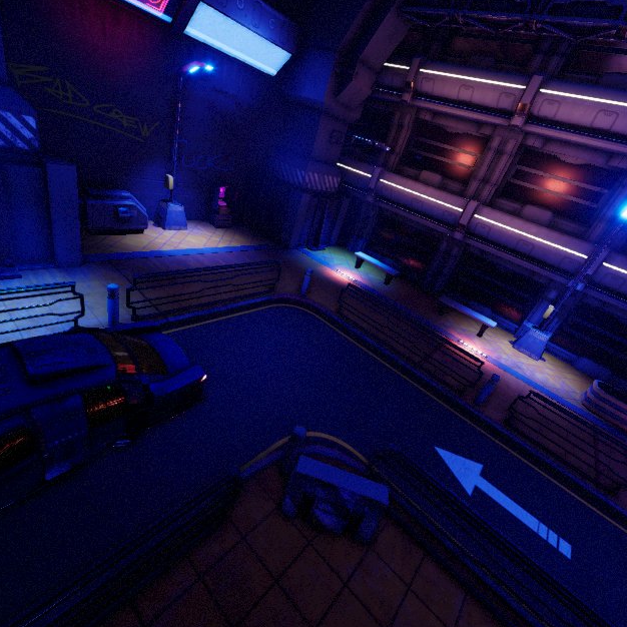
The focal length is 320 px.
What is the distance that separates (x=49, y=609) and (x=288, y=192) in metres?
15.3

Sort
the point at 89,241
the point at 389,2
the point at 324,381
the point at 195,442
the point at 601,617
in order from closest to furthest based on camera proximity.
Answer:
the point at 601,617 → the point at 195,442 → the point at 324,381 → the point at 89,241 → the point at 389,2

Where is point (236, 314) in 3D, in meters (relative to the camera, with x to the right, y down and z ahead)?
(-2.40, 0.02, 10.04)

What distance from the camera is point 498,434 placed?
337 inches

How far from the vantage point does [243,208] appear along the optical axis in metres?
17.5

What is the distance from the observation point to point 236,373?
7.78m

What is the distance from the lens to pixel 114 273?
9.64 metres

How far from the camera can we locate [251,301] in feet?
34.7

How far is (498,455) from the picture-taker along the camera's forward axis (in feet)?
26.0

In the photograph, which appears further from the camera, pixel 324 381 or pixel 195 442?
pixel 324 381

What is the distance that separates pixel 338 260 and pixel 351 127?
26.0 feet

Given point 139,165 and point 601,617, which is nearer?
point 601,617

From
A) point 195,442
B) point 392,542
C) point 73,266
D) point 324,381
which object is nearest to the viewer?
point 392,542

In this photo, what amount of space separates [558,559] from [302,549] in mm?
5032

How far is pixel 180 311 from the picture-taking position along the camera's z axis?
894 cm

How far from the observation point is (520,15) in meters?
9.99

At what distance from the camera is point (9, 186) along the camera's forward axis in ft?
25.0

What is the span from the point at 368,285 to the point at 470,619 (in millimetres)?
11807

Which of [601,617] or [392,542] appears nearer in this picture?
[601,617]

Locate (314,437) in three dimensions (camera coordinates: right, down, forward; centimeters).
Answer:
(1, 263, 678)

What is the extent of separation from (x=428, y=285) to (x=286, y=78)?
470 inches

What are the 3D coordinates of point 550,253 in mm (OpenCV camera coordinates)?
(9353, -2349, 12643)

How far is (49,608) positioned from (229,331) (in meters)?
6.79
